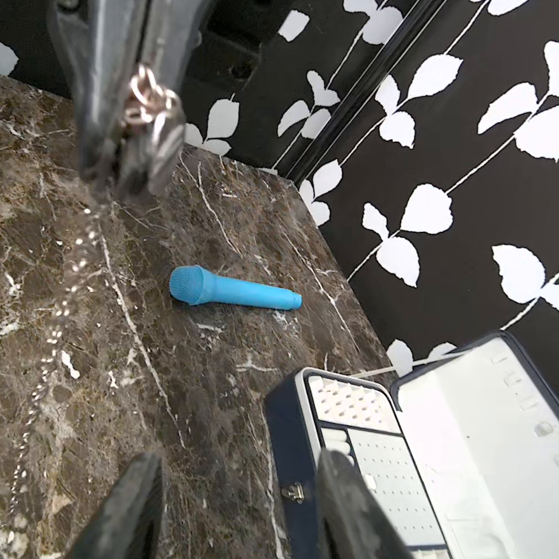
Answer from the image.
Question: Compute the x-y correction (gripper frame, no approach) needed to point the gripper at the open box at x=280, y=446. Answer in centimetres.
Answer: right by 5.0 centimeters / down by 29.4 centimeters

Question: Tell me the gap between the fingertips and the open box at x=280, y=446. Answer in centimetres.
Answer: roughly 37.8 centimeters

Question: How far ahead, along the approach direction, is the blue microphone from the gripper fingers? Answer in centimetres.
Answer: roughly 38.3 centimeters

